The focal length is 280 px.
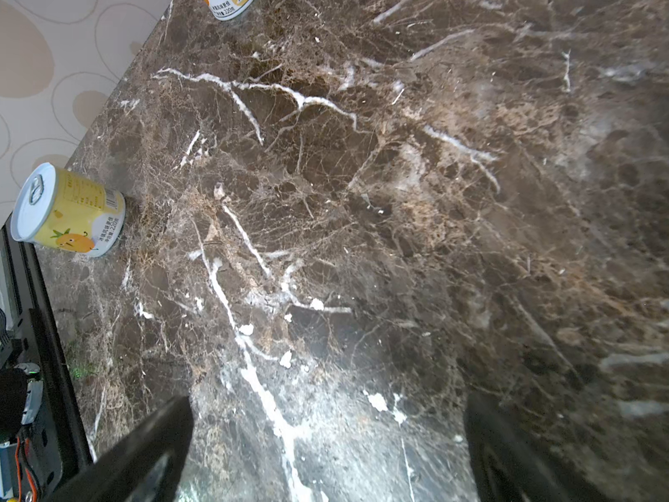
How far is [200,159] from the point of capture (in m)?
0.269

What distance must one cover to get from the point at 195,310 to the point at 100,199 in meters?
0.167

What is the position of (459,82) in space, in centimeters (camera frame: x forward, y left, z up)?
(18.1, -8.0, 10.1)

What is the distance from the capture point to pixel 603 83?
0.150 meters

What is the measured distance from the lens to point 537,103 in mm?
160

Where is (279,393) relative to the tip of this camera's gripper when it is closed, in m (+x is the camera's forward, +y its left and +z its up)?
(0.086, 0.032, -0.036)

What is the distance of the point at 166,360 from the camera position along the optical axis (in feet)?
0.745

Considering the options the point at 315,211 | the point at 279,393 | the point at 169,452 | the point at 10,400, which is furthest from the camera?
the point at 10,400

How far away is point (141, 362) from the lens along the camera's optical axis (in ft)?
0.782

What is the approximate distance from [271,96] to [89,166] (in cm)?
29.3

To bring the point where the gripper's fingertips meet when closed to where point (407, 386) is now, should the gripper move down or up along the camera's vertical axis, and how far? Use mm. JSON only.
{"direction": "down", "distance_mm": 19}

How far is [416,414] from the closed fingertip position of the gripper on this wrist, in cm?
7.7

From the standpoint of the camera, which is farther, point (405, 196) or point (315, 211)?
point (315, 211)

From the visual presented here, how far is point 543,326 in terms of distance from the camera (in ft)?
0.448

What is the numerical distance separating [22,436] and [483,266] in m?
0.430

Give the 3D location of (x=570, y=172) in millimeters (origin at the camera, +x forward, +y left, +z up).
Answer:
(146, -120, 37)

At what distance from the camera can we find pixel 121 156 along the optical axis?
0.334 m

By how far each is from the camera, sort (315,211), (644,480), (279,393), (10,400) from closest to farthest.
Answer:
(644,480) < (279,393) < (315,211) < (10,400)

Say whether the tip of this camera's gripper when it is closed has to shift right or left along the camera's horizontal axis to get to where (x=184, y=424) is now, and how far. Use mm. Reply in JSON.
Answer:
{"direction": "left", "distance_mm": 45}

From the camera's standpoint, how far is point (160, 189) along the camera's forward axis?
0.285 metres

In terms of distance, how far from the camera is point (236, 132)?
0.843 ft

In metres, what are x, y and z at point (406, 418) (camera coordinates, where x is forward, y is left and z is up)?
(0.150, -0.038, -0.082)

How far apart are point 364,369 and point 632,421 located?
0.372ft

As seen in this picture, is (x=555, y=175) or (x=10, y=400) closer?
(x=555, y=175)

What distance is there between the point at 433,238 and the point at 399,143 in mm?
66

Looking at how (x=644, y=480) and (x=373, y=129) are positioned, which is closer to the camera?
(x=644, y=480)

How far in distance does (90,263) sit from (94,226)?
0.057 metres
